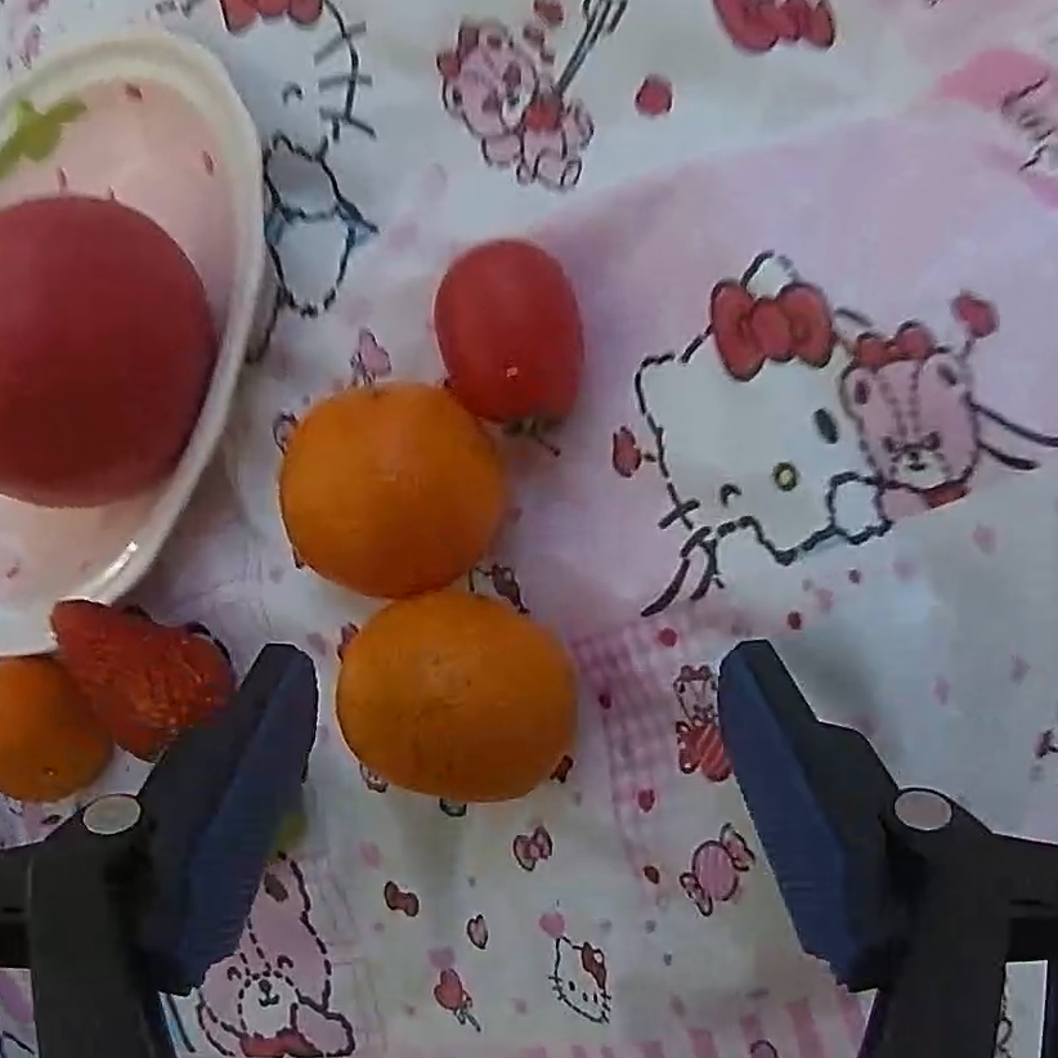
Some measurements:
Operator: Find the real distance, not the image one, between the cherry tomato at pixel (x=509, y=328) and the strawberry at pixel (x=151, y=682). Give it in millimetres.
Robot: 110 mm
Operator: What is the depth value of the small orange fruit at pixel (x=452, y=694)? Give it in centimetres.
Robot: 12.9 cm
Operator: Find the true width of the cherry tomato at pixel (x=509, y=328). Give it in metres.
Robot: 0.027 m
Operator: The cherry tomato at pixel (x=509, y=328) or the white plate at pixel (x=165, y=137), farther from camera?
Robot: the white plate
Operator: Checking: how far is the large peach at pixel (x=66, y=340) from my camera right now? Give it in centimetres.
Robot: 15.3 cm
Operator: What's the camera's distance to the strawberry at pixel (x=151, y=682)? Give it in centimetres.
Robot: 15.9 cm
